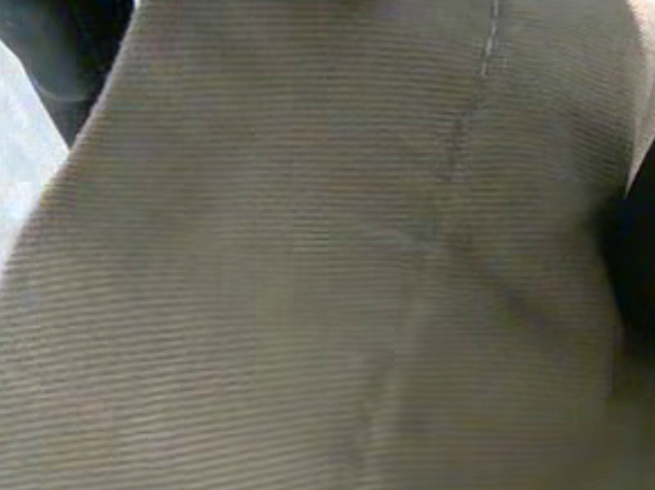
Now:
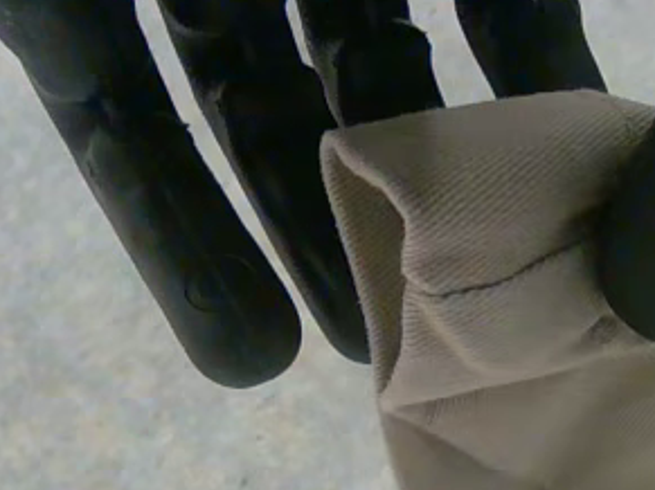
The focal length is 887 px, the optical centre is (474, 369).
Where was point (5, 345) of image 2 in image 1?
out of view
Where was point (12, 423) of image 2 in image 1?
out of view
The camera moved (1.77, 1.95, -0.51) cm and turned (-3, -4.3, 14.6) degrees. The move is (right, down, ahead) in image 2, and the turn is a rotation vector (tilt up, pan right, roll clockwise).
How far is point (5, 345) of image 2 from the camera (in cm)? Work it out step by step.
Same point in image 1: out of view, so can't triangulate
Depth ≈ 65.1 cm
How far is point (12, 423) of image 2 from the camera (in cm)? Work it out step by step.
Same point in image 1: out of view, so can't triangulate
Depth ≈ 65.5 cm
